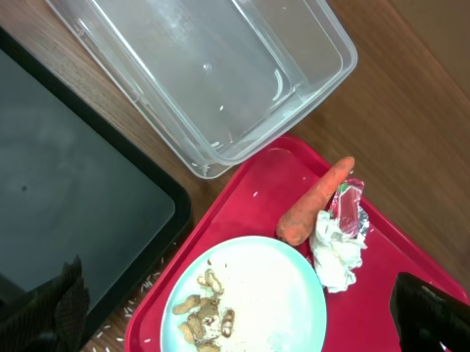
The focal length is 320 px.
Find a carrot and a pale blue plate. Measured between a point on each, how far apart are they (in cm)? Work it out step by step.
Carrot: pixel (315, 200), depth ~ 35.8 cm
Pale blue plate: pixel (268, 284), depth ~ 35.4 cm
Difference across the image ~ 10.7 cm
Depth difference = 35.8 - 35.4 = 0.4 cm
Total distance = sqrt(difference across the image**2 + depth difference**2) = sqrt(10.7**2 + 0.4**2) = 10.7 cm
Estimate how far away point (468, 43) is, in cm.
53.2
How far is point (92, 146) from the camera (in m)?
0.316
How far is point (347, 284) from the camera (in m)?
0.358
